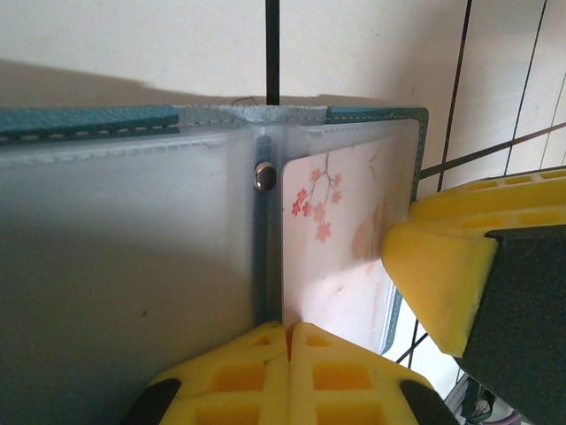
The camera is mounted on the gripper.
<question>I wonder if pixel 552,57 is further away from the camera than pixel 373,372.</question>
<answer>yes</answer>
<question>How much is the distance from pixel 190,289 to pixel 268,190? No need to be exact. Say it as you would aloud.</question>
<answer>three centimetres</answer>
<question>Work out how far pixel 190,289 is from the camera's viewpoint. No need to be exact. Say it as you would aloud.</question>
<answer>seven centimetres</answer>
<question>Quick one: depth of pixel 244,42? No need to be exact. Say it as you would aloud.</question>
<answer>seven centimetres</answer>
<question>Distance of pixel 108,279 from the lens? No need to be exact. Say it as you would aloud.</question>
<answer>six centimetres</answer>
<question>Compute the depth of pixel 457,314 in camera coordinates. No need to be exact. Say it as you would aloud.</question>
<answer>nine centimetres</answer>
